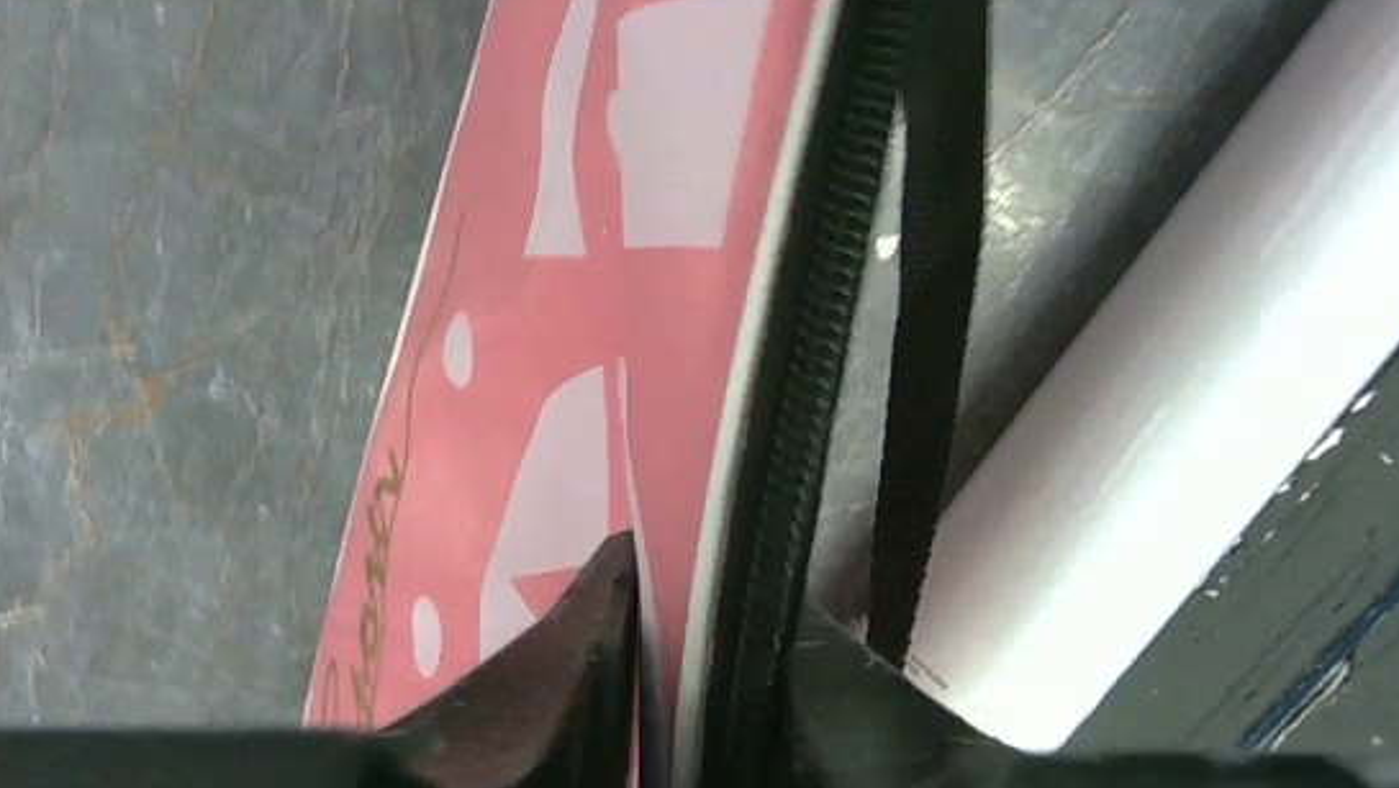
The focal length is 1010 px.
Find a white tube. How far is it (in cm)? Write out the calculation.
Pixel: (1356, 188)
Edges: (1153, 242), (1355, 396)
Size in pixels = sqrt((1355 - 1153)**2 + (396 - 242)**2) = 254 px
True size ~ 6.3 cm
Depth = focal length * true size / size in pixels = 1010 * 6.3 / 254 = 25.1 cm
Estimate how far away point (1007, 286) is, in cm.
29.5
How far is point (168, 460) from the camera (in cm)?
29.1
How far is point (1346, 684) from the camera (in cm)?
34.2
